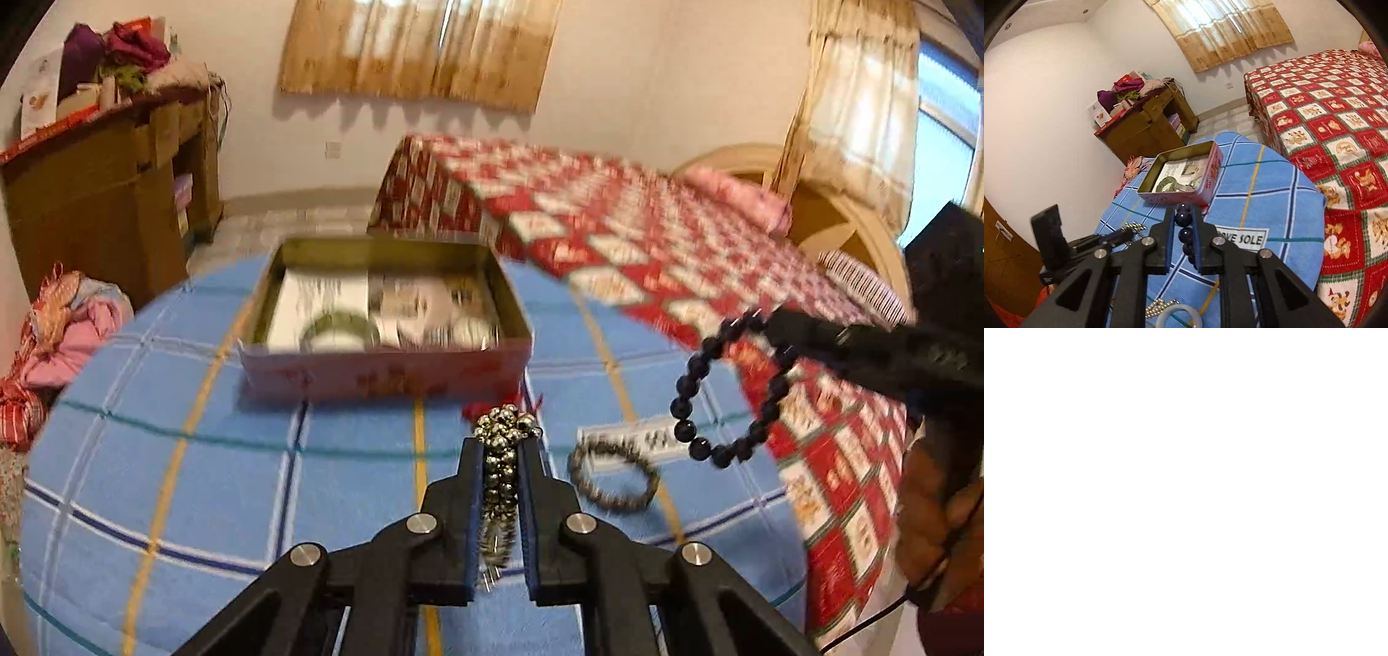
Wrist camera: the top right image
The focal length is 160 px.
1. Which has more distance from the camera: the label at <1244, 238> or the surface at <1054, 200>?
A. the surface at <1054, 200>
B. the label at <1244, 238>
A.
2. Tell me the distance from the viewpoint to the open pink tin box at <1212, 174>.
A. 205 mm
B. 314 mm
B.
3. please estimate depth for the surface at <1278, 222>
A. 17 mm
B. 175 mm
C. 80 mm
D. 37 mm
B.
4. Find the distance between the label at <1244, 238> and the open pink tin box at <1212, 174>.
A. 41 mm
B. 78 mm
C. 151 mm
C.
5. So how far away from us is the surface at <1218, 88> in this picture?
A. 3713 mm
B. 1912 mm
B.
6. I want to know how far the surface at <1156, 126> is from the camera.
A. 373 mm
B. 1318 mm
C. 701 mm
B.
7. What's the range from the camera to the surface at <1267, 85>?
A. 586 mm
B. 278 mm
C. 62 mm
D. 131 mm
A.
